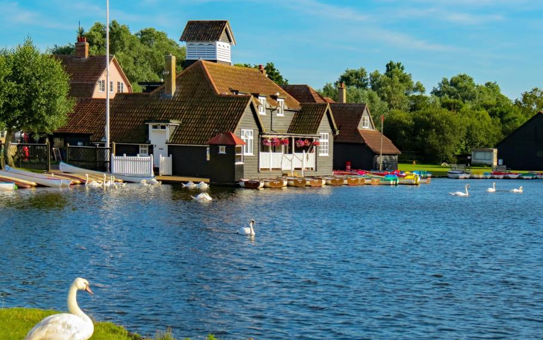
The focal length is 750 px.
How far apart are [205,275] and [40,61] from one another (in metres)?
39.8

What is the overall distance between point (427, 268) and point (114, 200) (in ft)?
83.8

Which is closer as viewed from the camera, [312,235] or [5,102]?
[312,235]

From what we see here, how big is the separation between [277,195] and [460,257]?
25999 mm

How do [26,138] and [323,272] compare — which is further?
[26,138]

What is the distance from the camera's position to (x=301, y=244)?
108ft

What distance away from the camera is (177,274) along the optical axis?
25531 millimetres

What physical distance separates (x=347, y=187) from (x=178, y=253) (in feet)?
127

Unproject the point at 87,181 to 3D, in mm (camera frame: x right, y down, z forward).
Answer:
(-13798, 872, 56515)

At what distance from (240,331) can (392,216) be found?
92.9 feet

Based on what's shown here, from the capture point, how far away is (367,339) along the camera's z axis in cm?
1850

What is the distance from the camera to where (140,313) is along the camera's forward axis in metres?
20.1

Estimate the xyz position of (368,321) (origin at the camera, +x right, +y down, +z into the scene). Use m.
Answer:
(2.60, 4.05, 20.12)

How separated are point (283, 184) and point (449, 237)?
26722 millimetres

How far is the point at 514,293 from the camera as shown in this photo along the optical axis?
2379 centimetres

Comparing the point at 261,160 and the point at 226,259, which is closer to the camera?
the point at 226,259

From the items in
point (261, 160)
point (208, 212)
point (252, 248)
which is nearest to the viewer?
point (252, 248)

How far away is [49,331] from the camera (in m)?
14.1

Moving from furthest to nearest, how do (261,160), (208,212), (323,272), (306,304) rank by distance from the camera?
(261,160), (208,212), (323,272), (306,304)

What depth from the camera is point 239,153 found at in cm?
6018

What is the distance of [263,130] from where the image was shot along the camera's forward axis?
2545 inches

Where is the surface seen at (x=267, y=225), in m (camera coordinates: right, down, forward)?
(-0.20, 2.87, 38.89)

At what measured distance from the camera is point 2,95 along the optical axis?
57535 mm
